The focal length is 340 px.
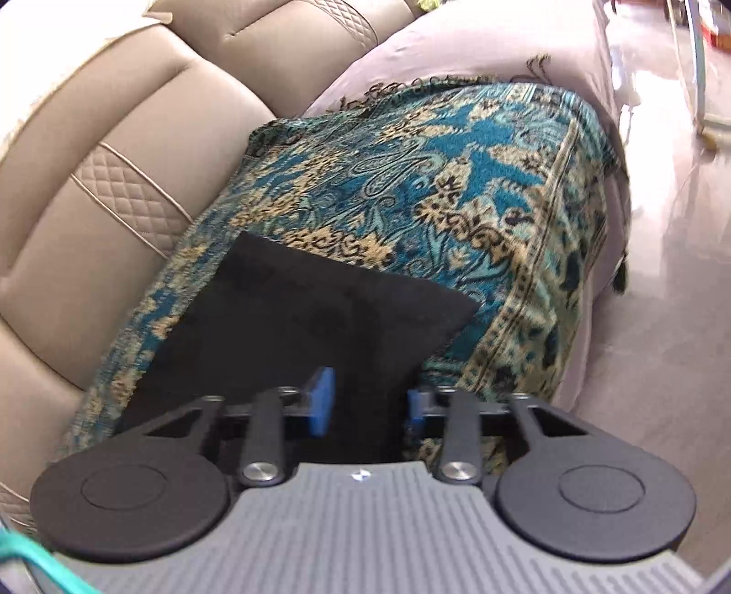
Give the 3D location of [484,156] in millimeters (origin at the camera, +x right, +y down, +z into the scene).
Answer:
(86, -93, 219)

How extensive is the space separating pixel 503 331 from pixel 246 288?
184 mm

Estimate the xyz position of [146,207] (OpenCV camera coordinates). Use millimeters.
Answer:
(-354, -131, 464)

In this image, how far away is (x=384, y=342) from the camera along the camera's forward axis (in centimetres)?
16.7

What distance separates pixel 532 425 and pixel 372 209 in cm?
19.3

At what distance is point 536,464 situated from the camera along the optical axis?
5.3 cm

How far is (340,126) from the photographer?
37.9 cm

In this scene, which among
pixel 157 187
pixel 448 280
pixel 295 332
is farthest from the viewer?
pixel 157 187

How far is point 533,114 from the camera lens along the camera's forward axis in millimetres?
229

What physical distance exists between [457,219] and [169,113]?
0.567 m

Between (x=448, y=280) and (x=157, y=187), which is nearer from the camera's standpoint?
(x=448, y=280)

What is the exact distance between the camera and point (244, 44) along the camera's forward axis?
21.98 inches

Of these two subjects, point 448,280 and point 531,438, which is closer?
point 531,438

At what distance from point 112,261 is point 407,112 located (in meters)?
0.487

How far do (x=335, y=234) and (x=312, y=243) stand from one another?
0.020m

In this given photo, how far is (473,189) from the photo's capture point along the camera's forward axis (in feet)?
0.668

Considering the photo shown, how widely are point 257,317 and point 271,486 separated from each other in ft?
0.590

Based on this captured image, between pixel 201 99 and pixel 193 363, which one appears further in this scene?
pixel 201 99

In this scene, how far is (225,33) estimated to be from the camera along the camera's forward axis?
54.6 centimetres

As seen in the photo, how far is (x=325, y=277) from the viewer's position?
0.216m

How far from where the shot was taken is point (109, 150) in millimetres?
430

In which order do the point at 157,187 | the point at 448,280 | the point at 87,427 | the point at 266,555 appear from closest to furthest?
the point at 266,555, the point at 448,280, the point at 87,427, the point at 157,187

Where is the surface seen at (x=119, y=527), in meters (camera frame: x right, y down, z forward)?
(-0.038, 0.038, 0.032)
